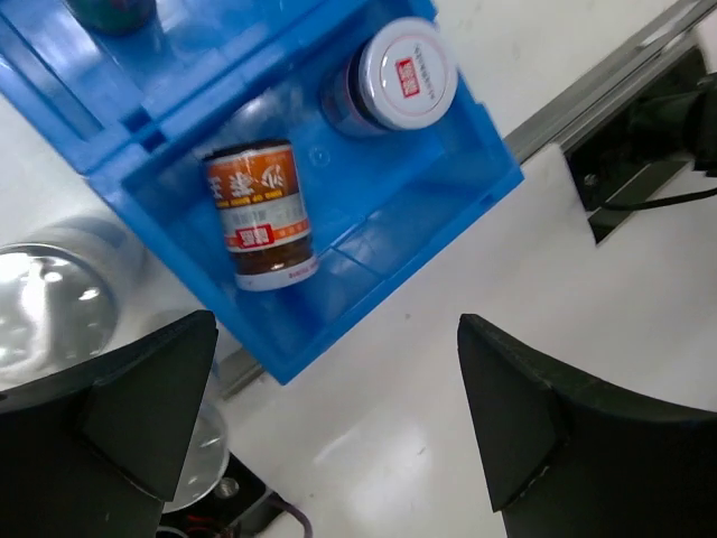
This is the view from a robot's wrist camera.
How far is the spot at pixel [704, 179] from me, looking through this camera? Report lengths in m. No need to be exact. 0.50 metres
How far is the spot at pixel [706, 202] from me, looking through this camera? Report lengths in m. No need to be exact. 0.51 metres
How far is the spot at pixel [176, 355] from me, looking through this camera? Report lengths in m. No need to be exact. 0.12 metres
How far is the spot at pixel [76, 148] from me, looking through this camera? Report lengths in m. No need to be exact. 0.20 metres
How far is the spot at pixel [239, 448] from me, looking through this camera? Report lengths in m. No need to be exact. 0.38 metres
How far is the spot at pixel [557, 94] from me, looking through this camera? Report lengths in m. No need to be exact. 0.41 metres
